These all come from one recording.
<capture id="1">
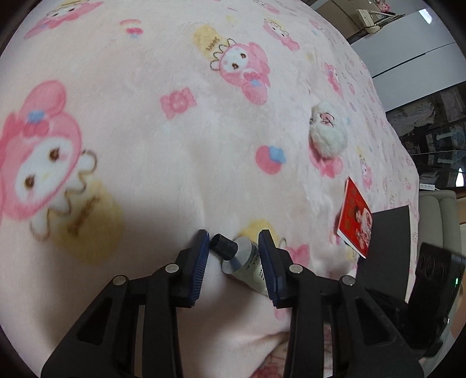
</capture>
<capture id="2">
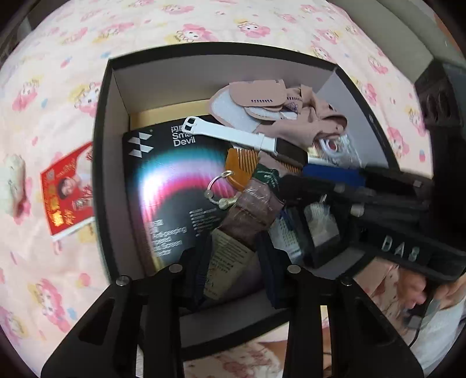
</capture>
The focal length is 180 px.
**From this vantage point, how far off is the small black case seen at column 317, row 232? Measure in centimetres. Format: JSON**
{"result_cm": 16.6}

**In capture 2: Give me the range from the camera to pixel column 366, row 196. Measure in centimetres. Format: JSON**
{"result_cm": 7.2}

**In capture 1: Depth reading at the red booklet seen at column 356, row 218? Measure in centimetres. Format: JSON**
{"result_cm": 22.6}

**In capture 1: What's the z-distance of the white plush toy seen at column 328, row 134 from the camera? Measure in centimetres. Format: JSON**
{"result_cm": 17.7}

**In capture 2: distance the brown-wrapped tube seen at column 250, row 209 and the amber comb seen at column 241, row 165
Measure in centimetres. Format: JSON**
{"result_cm": 4.8}

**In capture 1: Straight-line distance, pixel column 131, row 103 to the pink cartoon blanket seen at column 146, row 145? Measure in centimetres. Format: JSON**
{"result_cm": 3.0}

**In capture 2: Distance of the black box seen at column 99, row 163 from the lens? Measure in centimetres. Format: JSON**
{"result_cm": 8.8}

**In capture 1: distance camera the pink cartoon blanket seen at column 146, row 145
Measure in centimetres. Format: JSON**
{"result_cm": 9.7}

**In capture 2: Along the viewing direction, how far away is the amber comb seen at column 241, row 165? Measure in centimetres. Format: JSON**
{"result_cm": 16.1}

